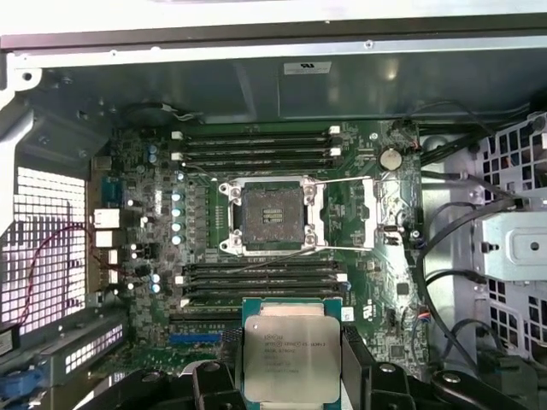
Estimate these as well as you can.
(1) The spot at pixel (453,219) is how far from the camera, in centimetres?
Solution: About 33.5 centimetres from the camera.
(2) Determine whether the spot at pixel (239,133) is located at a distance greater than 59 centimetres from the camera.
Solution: no
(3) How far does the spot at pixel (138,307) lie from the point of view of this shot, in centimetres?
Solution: Roughly 32.7 centimetres from the viewpoint.
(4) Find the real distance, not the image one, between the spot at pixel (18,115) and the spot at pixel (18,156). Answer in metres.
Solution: Somewhere around 0.026 metres.
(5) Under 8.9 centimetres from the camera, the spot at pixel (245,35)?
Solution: no
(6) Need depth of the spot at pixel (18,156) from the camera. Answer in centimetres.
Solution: Looks like 20.8 centimetres.
